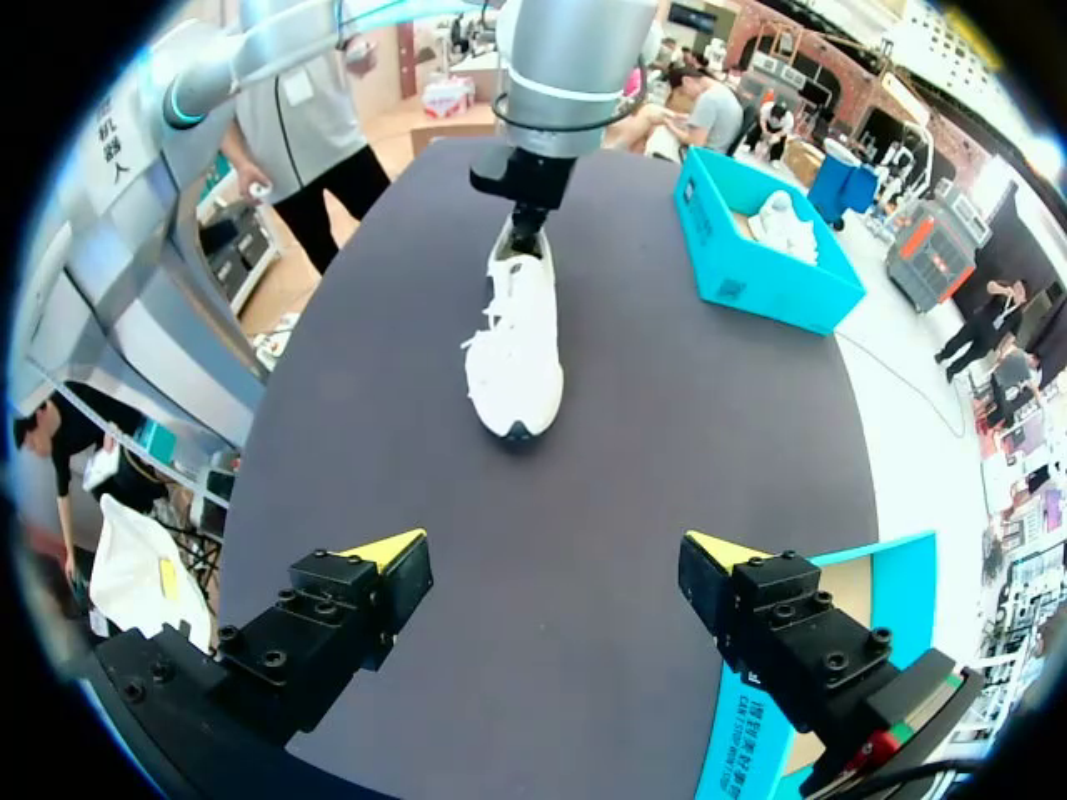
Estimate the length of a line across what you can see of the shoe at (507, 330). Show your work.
Physical size ~ 9.1 cm
Opposite edges: (474, 334), (557, 326)
Apparent size = sqrt((557 - 474)**2 + (334 - 326)**2) = 83 px
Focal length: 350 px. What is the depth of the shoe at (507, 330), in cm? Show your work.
Depth = focal length * physical size / apparent size = 350 * 9.1 / 83 = 38.4 cm
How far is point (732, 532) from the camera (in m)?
0.364
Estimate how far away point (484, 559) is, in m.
0.333
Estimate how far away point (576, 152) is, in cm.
25.3
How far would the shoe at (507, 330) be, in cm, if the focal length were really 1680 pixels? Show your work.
Depth = focal length * physical size / apparent size = 1680 * 9.1 / 83 = 184.2 cm
